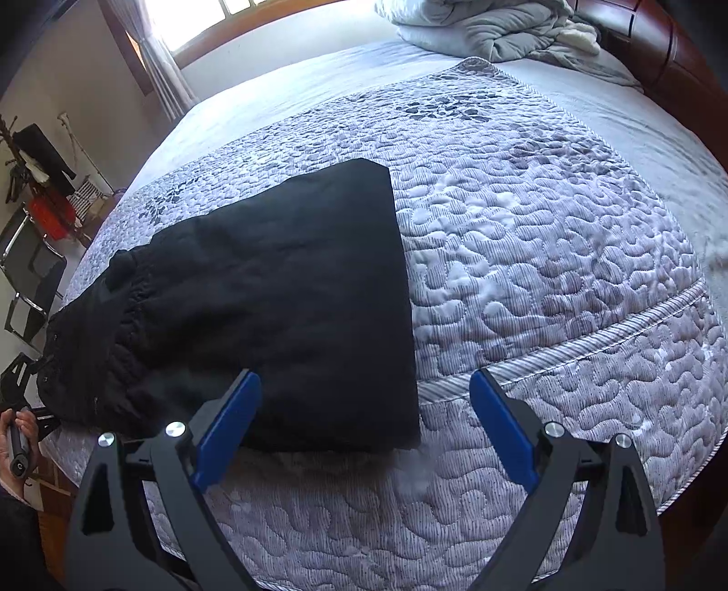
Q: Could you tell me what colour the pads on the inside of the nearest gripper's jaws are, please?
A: The pads are blue.
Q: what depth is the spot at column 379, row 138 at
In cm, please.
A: The camera sees the spot at column 379, row 138 at a depth of 35.1 cm.
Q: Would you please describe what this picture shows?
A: A dark, folded garment lies on a quilted bedspread in front of an open gripper, with a hand holding another gripper at the left edge and a bunched-up duvet and a window in the background.
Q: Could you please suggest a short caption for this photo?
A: Folding clothing on a bed
